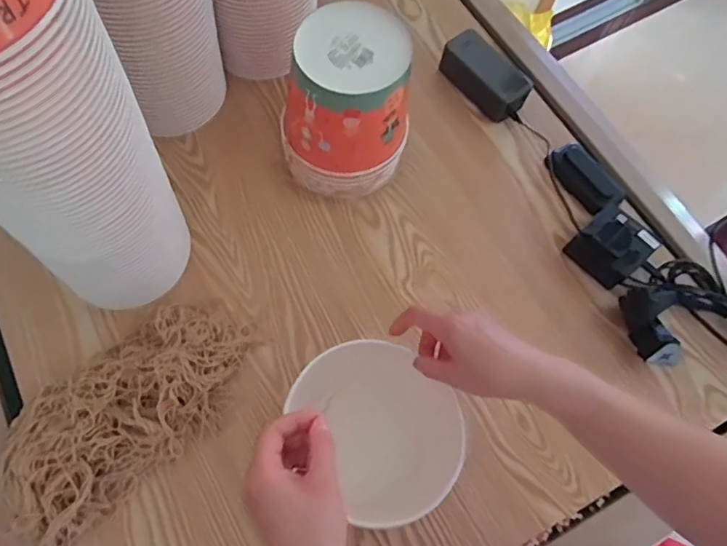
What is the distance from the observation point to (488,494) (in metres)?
0.620

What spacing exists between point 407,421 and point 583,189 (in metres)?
0.391

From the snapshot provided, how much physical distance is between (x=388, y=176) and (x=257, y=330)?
25.9cm

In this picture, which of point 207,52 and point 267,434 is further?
point 207,52

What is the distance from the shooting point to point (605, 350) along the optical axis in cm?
69.9

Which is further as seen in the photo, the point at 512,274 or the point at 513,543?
the point at 512,274

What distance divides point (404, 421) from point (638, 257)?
344mm

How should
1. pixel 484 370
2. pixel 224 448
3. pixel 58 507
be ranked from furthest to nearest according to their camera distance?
pixel 224 448 → pixel 58 507 → pixel 484 370

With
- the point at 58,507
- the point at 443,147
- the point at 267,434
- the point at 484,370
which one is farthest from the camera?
the point at 443,147

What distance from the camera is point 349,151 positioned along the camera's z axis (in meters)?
0.656

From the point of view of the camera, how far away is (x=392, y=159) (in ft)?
2.347

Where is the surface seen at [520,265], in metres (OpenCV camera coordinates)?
(0.196, -0.010, 0.729)

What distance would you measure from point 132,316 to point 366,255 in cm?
30.3

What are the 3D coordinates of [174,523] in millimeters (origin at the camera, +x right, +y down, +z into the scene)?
(-204, 269, 565)

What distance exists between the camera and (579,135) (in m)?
0.826

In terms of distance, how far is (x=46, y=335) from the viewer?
62.1 cm

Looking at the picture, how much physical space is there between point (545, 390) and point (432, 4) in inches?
26.71

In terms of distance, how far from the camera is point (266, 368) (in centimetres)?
64.0

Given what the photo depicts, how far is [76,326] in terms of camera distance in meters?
0.630

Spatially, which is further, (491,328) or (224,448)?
(224,448)

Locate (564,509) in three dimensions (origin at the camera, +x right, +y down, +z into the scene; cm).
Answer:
(21.6, 25.9, 62.9)

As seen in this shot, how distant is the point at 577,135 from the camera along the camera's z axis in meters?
0.826

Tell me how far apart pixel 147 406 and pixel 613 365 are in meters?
0.546
